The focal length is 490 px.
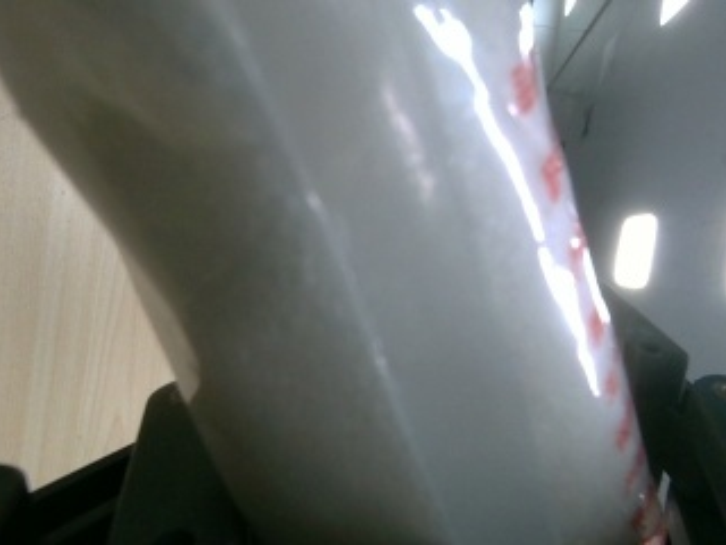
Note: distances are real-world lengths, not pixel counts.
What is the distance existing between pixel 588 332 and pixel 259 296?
0.128ft

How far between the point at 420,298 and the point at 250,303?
1.8 centimetres

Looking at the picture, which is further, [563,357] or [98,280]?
[98,280]

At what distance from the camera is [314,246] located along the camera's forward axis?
0.049 m

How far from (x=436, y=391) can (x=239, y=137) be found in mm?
34

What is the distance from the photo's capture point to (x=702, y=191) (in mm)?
1775

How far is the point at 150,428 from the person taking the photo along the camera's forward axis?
0.232 ft

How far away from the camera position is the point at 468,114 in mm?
48

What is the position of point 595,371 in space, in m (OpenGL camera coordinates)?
(0.029, -0.012, -0.060)

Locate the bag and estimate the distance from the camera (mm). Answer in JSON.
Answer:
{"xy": [384, 284], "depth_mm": 51}

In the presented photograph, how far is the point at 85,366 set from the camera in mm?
278

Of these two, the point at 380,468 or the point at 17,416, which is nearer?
the point at 380,468

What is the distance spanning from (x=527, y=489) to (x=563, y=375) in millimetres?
15

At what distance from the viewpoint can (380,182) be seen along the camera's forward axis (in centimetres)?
4.8

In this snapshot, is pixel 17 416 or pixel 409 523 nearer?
pixel 409 523

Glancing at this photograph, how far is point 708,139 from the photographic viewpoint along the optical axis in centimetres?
172.9

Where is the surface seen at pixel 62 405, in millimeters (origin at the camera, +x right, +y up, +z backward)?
(-158, -70, -267)

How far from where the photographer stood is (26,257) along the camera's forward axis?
0.231 m
